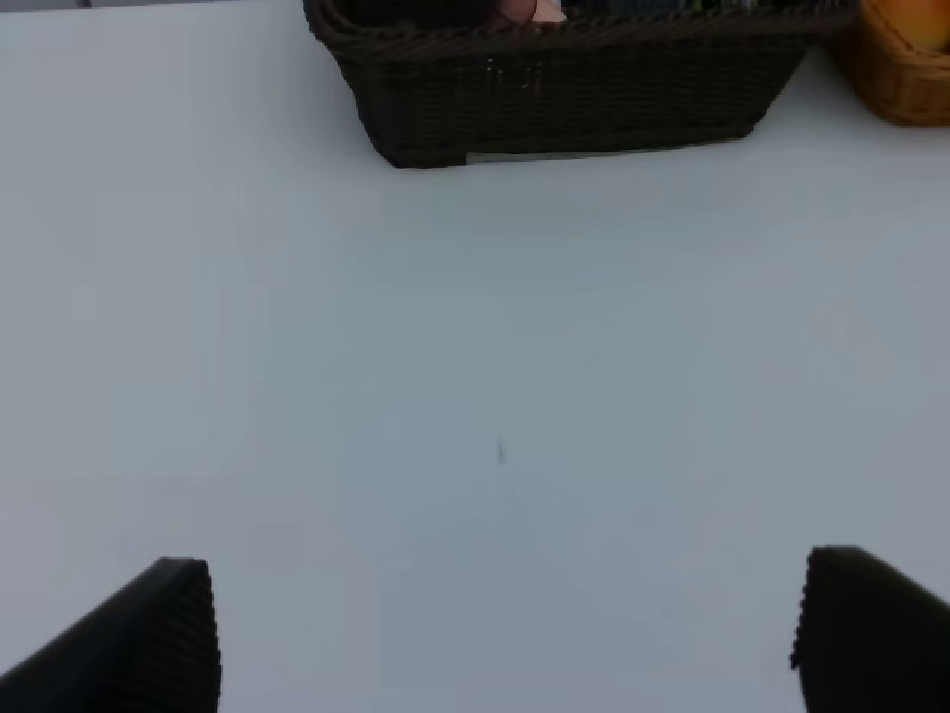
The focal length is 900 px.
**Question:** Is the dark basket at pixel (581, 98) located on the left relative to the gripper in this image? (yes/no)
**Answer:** No

